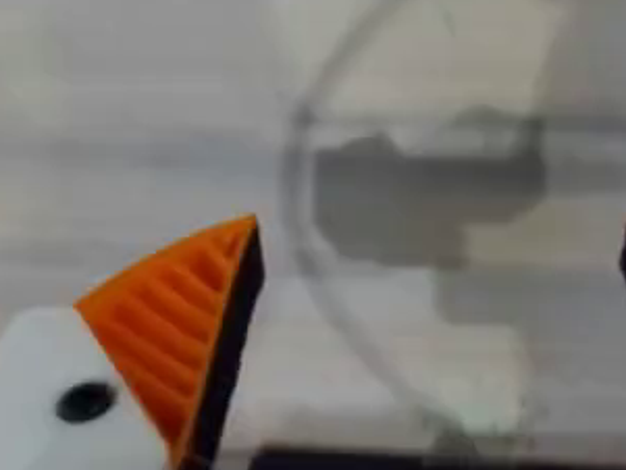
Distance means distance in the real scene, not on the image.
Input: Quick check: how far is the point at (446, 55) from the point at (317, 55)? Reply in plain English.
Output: It's about 52 millimeters.
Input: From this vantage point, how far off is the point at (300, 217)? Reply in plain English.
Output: 330 millimeters.
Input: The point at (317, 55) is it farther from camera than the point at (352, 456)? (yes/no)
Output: No
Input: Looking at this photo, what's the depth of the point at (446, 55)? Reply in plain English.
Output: Somewhere near 298 millimeters.
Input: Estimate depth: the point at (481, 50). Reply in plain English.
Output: It's about 294 millimeters away.
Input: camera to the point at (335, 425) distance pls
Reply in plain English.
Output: I'd estimate 358 millimeters.
